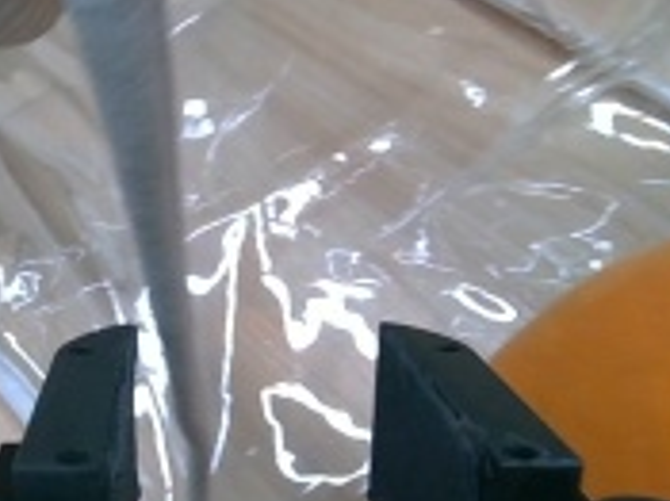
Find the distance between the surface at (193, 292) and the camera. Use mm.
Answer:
263 millimeters.
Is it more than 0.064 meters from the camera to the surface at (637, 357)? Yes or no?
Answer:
Yes.
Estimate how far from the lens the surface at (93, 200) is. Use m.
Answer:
0.284 meters.
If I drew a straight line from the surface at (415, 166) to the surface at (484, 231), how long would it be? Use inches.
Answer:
1.4 inches.
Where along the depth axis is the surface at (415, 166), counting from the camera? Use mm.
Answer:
301 millimeters.
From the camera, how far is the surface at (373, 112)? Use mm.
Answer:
317 millimeters.
